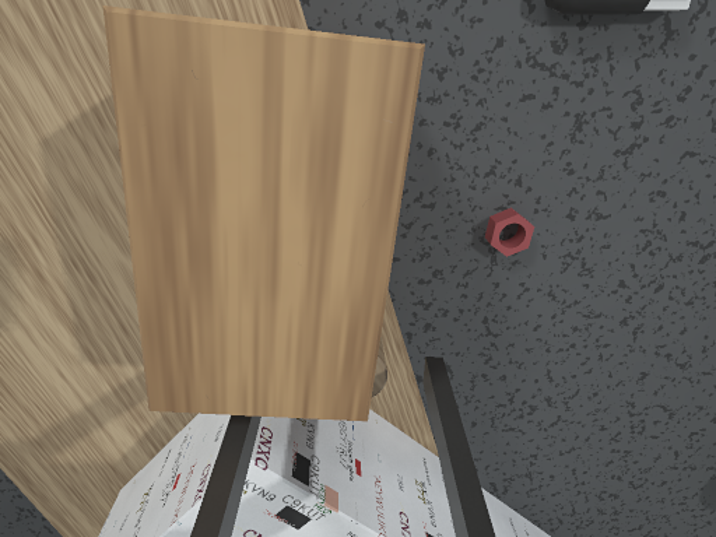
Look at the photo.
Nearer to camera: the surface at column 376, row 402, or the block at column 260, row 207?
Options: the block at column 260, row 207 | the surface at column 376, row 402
the block at column 260, row 207
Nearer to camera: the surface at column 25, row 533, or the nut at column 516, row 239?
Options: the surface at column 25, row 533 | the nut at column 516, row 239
the nut at column 516, row 239
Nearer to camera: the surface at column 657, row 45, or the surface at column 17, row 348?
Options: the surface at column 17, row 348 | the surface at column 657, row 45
the surface at column 657, row 45
